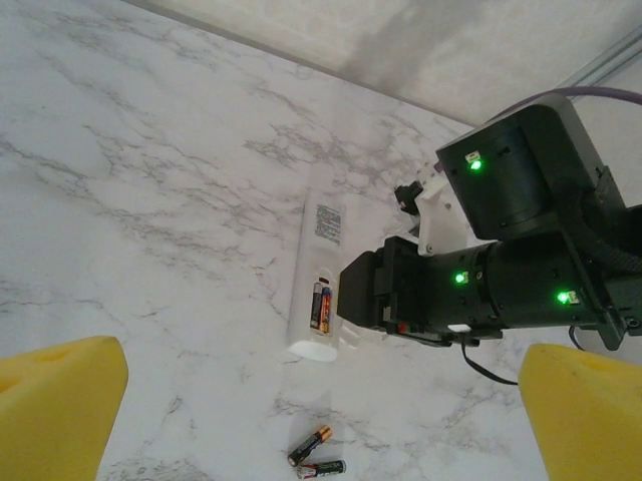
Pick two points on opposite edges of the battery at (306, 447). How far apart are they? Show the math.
Physical size ≈ 4.4 cm
Edge pixels: (289, 463), (329, 428)
Apparent size = √((329 − 289)² + (463 − 428)²) = 53 px
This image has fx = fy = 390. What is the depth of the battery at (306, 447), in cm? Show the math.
Distance from the camera = focal length × physical size ÷ apparent size = 390 × 4.4 ÷ 53 = 32.4 cm
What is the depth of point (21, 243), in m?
0.281
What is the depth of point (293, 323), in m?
0.358
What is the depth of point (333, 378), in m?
0.368
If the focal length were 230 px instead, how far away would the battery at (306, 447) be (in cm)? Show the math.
Distance from the camera = focal length × physical size ÷ apparent size = 230 × 4.4 ÷ 53 = 19.1 cm
